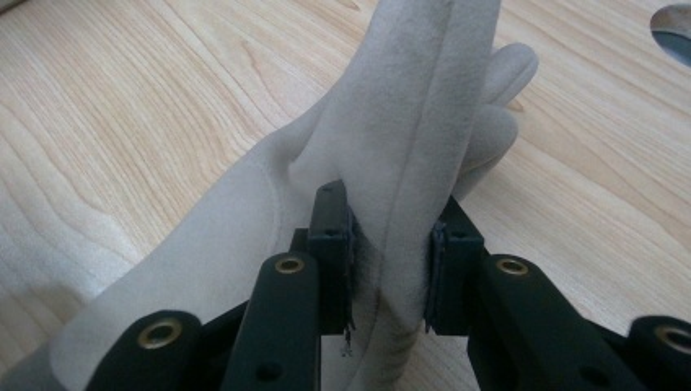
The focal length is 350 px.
In this picture, how far from the camera is the spot at (x=523, y=277), in centimeters? -> 6.8 cm
If I drew a straight line from the spot at (x=217, y=142) to the spot at (x=523, y=277), how long would it be, in centimeters? -> 12.6 cm
Say whether the spot at (x=333, y=207) is located less than 20 cm from the camera that shot this. Write 1 for yes and 0 for no. -> 1
distance the spot at (x=333, y=207) and the spot at (x=250, y=72)
Give it in centimeters. -> 10.8 cm
For this image, is the camera closer to the spot at (x=75, y=240) or not, when compared with the spot at (x=212, y=88)? Write 1 for yes and 0 for no. -> 1
